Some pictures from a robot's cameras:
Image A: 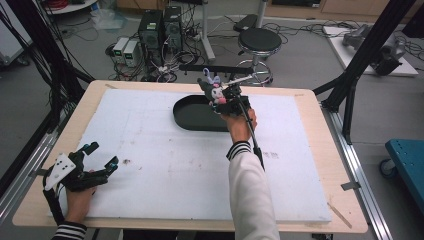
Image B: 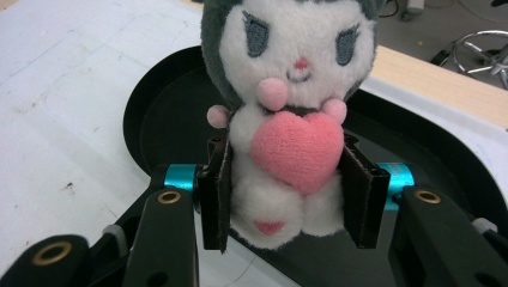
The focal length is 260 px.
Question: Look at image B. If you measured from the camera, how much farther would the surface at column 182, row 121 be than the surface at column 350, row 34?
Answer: 16.8 cm

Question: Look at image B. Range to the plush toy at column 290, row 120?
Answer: 7.9 cm

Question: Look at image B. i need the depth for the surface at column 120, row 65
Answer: 28.9 cm

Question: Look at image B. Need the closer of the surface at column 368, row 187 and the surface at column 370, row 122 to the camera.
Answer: The surface at column 368, row 187

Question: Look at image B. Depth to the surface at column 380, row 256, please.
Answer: 18.2 cm

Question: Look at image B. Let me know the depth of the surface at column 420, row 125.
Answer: 20.5 cm

